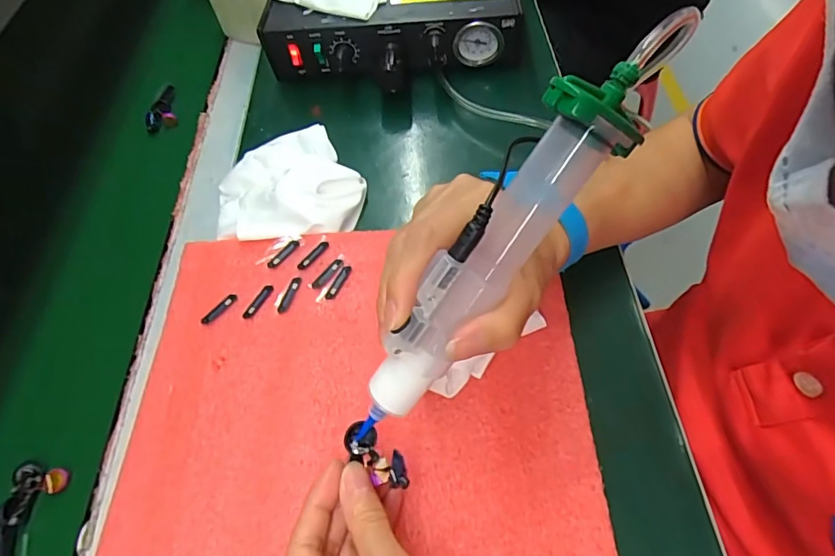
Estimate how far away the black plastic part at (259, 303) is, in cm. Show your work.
Endpoints: (271, 285), (245, 318)
True span ≈ 2.9 cm
Span in the image = √((271 − 245)² + (318 − 285)²) = 42 px
Focal length ≈ 500 px
Depth = focal length × true span ÷ span in the image = 500 × 2.9 ÷ 42 = 34.5 cm
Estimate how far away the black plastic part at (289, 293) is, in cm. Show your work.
Endpoints: (297, 277), (279, 313)
True span ≈ 2.7 cm
Span in the image = √((297 − 279)² + (313 − 277)²) = 40 px
Depth = focal length × true span ÷ span in the image = 500 × 2.7 ÷ 40 = 33.8 cm
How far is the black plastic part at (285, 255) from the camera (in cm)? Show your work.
Endpoints: (269, 268), (298, 239)
True span ≈ 2.9 cm
Span in the image = √((298 − 269)² + (268 − 239)²) = 41 px
Depth = focal length × true span ÷ span in the image = 500 × 2.9 ÷ 41 = 35.4 cm
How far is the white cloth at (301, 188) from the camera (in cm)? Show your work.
Endpoints: (218, 187), (367, 187)
True span ≈ 11.9 cm
Span in the image = 367 − 218 = 149 px
Depth = focal length × true span ÷ span in the image = 500 × 11.9 ÷ 149 = 39.9 cm
